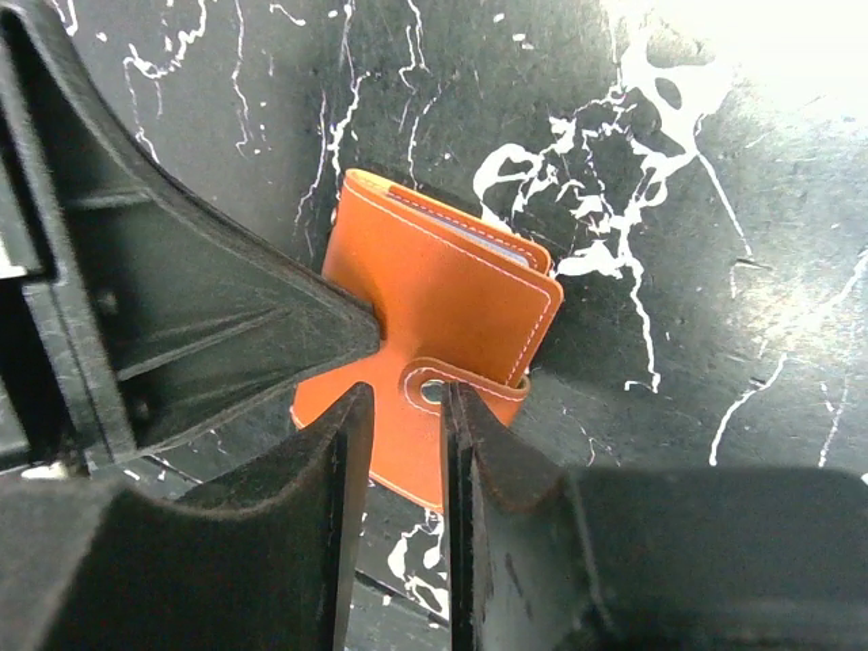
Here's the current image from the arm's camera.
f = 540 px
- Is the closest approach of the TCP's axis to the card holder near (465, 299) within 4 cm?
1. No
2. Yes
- 2.
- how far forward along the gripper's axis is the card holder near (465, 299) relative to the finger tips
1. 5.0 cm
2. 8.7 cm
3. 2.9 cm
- 3.
